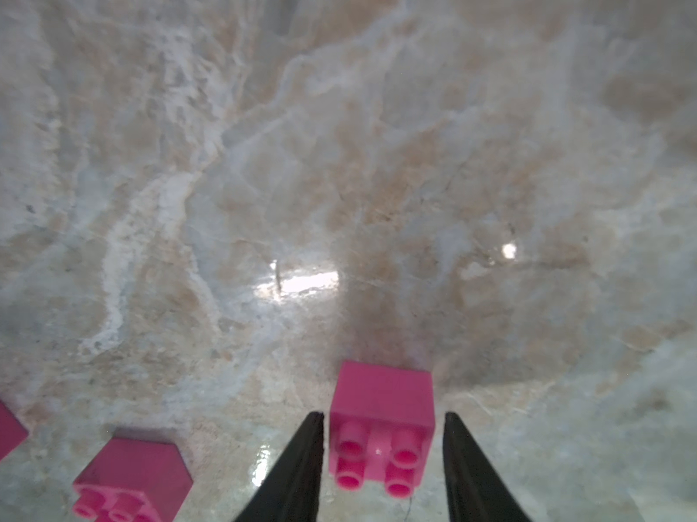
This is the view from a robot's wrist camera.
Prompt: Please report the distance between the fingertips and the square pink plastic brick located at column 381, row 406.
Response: 0.5 inches

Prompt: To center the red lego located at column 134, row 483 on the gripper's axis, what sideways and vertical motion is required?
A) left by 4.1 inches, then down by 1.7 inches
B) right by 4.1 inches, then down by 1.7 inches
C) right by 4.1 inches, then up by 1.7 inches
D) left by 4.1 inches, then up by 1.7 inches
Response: A)

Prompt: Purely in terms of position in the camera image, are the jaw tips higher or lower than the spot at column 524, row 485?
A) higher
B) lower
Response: A)

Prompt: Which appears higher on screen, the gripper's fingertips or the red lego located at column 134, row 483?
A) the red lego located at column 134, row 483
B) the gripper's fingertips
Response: B)

